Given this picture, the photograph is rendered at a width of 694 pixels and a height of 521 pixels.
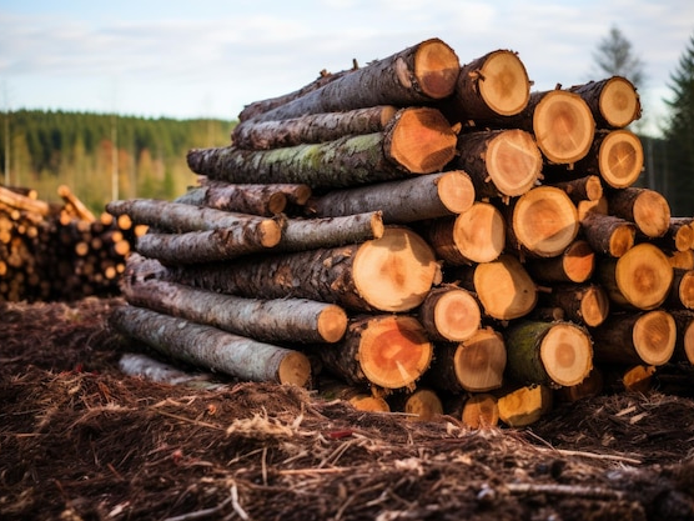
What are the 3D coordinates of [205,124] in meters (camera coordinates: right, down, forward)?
(-9.39, -9.02, 48.47)

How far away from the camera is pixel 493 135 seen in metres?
5.14

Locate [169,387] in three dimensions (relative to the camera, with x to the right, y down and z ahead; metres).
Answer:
(-1.29, 0.92, 5.29)

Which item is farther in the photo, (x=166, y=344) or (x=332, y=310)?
(x=166, y=344)

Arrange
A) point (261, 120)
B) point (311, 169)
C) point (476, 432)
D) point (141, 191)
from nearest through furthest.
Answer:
point (476, 432) < point (311, 169) < point (261, 120) < point (141, 191)

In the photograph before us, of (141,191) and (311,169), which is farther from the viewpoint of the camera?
(141,191)

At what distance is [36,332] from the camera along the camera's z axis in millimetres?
9019

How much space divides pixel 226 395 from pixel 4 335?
556 cm

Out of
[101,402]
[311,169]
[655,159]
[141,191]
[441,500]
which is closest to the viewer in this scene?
[441,500]

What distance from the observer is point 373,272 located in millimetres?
5038

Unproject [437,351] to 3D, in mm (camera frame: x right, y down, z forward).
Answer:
(667, 671, 5374)

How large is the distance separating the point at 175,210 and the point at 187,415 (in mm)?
3736

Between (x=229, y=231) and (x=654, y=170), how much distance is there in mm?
30587

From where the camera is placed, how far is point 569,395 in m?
5.80

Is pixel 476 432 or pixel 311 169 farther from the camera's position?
pixel 311 169

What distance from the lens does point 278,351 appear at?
17.1 feet

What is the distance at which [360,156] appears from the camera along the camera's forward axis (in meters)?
5.47

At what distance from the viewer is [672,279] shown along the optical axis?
573cm

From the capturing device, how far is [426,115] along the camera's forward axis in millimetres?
5227

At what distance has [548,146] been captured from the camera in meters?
5.38

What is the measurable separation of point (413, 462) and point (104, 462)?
1730 millimetres

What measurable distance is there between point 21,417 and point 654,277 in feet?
15.2

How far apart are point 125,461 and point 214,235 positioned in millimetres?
2669
